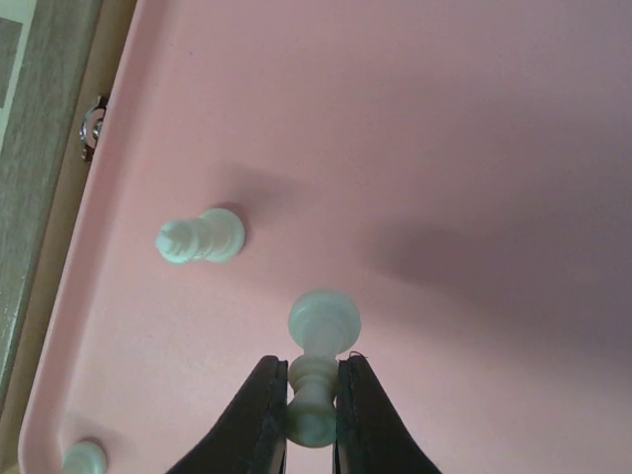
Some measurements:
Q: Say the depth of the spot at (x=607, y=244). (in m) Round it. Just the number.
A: 0.14
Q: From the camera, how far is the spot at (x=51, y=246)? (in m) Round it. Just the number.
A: 0.16
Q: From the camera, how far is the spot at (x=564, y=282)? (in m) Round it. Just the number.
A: 0.14
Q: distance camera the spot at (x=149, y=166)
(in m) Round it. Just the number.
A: 0.17
